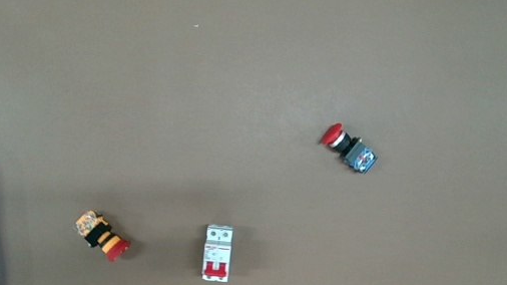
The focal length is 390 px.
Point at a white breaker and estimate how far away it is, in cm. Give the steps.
Position in the image: (216, 259)
Edges: (215, 280), (219, 225)
Span in the image = √((219 − 215)² + (280 − 225)²) = 55 px
Physical span ≈ 7.8 cm
Depth = focal length × physical span / span in the image = 390 × 7.8 / 55 = 55.3 cm
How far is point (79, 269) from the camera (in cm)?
59.3
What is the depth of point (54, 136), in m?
0.566
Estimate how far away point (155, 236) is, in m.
0.591
